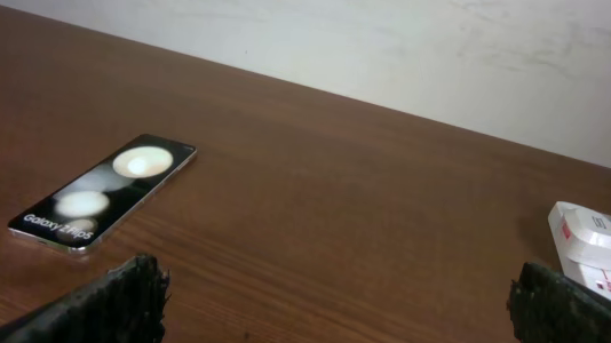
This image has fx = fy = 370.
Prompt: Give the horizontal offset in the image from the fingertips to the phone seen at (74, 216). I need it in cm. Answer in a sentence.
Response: With respect to the gripper tips, the lateral displacement of the phone seen at (74, 216) is 22.3 centimetres left.

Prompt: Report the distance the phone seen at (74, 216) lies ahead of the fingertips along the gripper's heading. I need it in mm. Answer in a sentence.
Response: The axial distance from the jaws to the phone seen at (74, 216) is 178 millimetres.

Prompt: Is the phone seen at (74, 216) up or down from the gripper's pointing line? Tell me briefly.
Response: You'd move down.

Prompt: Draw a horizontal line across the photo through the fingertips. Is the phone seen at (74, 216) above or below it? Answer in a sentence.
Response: In the photo, the phone seen at (74, 216) is above the fingertips.

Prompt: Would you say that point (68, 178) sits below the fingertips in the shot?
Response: No.

